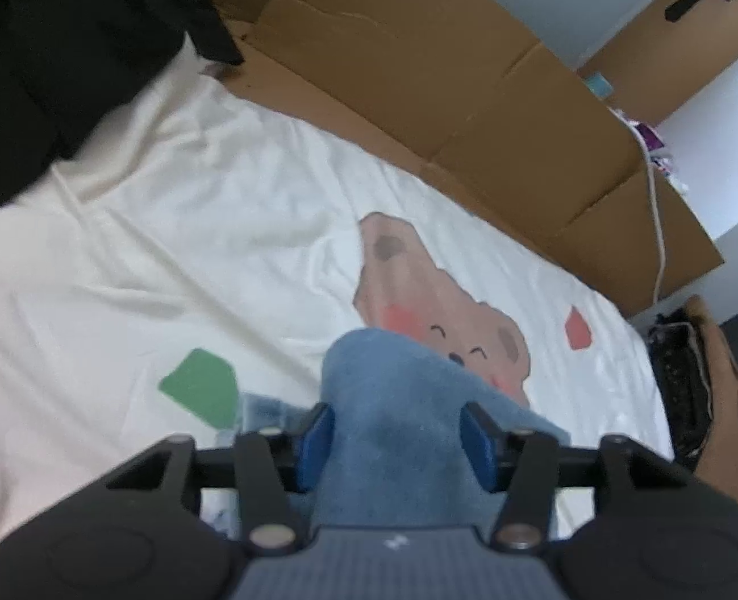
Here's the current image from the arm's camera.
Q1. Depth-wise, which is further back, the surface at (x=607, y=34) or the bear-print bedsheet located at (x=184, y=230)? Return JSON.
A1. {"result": "surface at (x=607, y=34)"}

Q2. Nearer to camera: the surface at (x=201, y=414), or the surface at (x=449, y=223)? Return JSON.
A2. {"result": "surface at (x=201, y=414)"}

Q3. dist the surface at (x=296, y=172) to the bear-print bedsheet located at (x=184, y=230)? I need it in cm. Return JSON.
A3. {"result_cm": 12.2}

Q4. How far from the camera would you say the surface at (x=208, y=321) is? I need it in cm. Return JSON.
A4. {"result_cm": 22.8}

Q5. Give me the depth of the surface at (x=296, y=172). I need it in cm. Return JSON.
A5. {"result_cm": 33.4}

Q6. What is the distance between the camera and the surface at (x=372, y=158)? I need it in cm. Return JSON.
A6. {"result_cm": 40.5}

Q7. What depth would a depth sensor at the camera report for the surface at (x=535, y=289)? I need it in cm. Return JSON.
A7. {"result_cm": 46.8}

